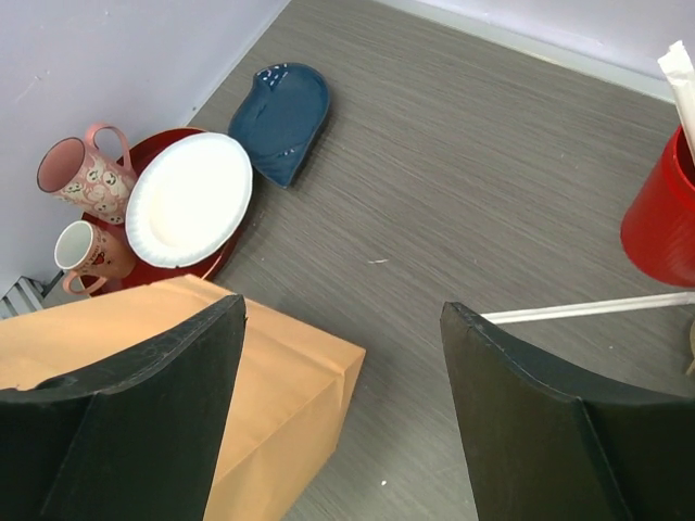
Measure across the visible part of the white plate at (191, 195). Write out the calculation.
Physical size: about 20.6 cm
Edges: (136, 253), (242, 147)
Apparent size = sqrt((242 - 136)^2 + (253 - 147)^2) = 150 px
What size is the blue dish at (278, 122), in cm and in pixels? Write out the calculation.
Physical size: about 16.6 cm
Edges: (254, 167), (307, 66)
Apparent size = sqrt((307 - 254)^2 + (167 - 66)^2) = 114 px
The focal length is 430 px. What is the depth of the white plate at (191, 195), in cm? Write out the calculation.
Depth = focal length * physical size / apparent size = 430 * 20.6 / 150 = 59.1 cm
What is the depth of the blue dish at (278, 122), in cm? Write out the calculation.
Depth = focal length * physical size / apparent size = 430 * 16.6 / 114 = 62.6 cm
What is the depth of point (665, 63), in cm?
26.9
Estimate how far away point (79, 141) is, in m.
0.582
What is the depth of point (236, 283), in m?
0.569
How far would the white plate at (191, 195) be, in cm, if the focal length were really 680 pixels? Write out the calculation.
Depth = focal length * physical size / apparent size = 680 * 20.6 / 150 = 93.4 cm
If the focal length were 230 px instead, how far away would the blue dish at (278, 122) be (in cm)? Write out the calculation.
Depth = focal length * physical size / apparent size = 230 * 16.6 / 114 = 33.5 cm
